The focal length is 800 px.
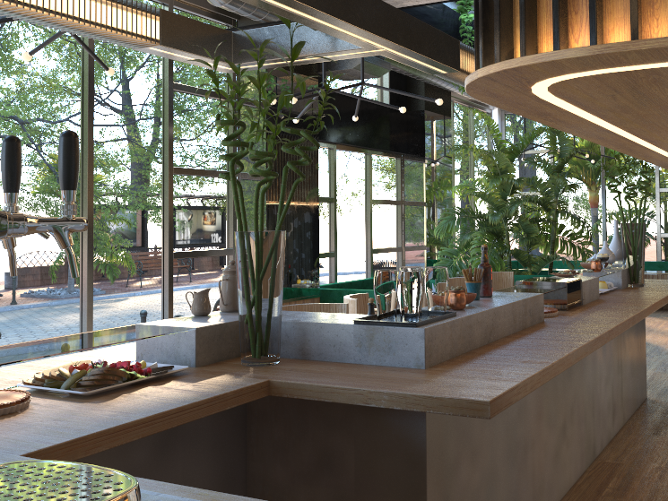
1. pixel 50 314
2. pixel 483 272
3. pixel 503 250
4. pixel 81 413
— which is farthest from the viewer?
pixel 503 250

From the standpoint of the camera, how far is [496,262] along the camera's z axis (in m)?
11.1

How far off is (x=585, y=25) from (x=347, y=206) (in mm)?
8570

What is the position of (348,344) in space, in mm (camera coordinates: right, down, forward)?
(59, 366, 3158)

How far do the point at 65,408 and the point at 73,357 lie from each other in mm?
562

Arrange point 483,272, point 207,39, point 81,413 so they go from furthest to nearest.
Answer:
1. point 483,272
2. point 207,39
3. point 81,413

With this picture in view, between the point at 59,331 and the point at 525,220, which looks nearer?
the point at 59,331

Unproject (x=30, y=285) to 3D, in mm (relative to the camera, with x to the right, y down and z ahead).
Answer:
(-2371, 263, 6461)

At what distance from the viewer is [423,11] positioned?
31.4 ft

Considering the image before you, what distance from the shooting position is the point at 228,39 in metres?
3.53

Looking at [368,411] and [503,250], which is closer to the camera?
[368,411]

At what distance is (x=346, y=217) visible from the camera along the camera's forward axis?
10637 millimetres

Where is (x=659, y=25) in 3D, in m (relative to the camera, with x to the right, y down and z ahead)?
(0.85, -0.59, 1.99)

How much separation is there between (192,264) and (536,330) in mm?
4765

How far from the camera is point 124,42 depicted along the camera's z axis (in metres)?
3.13

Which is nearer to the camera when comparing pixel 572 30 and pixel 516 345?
pixel 572 30

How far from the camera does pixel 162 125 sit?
7.66 m

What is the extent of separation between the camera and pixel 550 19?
7.14 ft

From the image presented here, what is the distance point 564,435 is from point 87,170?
4.42 meters

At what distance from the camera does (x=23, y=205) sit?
6.38 meters

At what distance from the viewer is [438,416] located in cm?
310

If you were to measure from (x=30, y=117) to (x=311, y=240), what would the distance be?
11.7 feet

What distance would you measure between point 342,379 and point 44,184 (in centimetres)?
450
